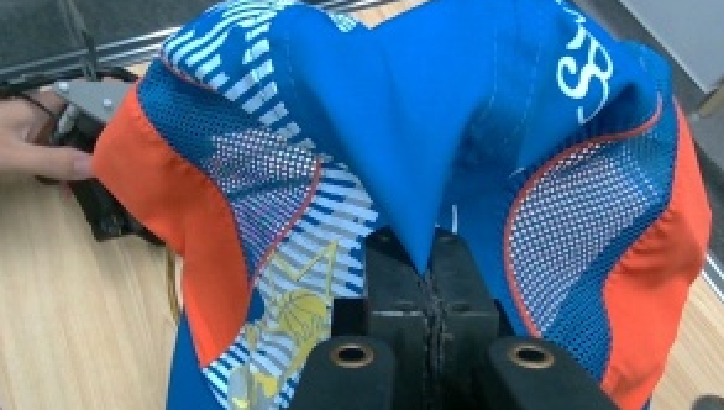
Looking at this photo, what's the depth of the point at x=151, y=386?
(a) 1.13 m (b) 0.68 m (c) 1.90 m (d) 0.40 m
Answer: (d) 0.40 m
The point at x=381, y=248 and the point at x=574, y=206: which one is nearer to the camera?
(a) the point at x=574, y=206 (b) the point at x=381, y=248
Answer: (b) the point at x=381, y=248
Is it the point at x=223, y=186 or the point at x=391, y=159 that's closer to the camera?
(a) the point at x=391, y=159 (b) the point at x=223, y=186
Answer: (a) the point at x=391, y=159
I wonder if the point at x=569, y=208 is further away from the camera than the point at x=77, y=366.
(a) Yes (b) No
Answer: (b) No
How much distance lies between the point at x=569, y=208 and the point at x=391, y=159, point to point?
(a) 0.08 m (b) 0.05 m (c) 0.18 m (d) 0.12 m
Answer: (b) 0.05 m
distance from the point at x=151, y=386 to the point at x=574, y=206?
(a) 0.38 m (b) 1.55 m (c) 3.15 m (d) 0.76 m
Answer: (a) 0.38 m
How far are the point at x=381, y=248 and the point at x=77, y=366 from each other?
(a) 0.28 m (b) 0.19 m (c) 0.14 m (d) 0.40 m
Answer: (d) 0.40 m
